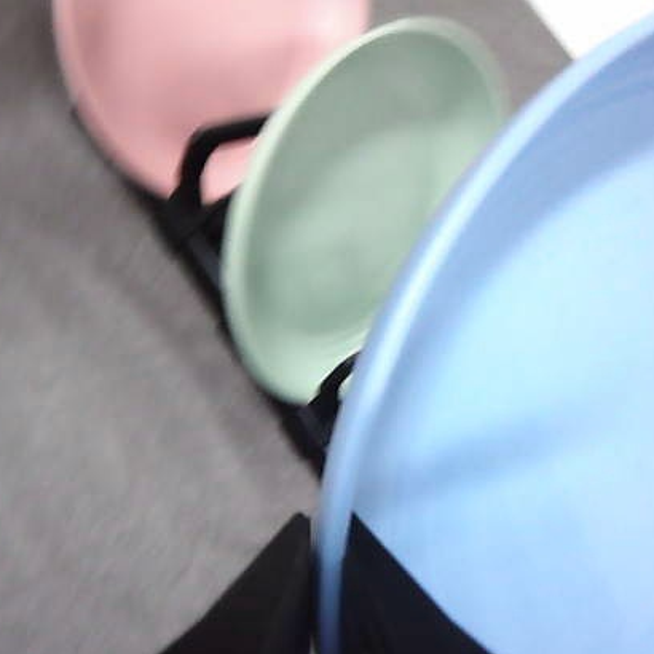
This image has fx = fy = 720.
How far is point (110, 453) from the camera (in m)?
0.35
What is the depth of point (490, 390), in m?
0.14
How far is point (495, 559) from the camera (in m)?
0.14
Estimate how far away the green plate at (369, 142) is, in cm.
33.0
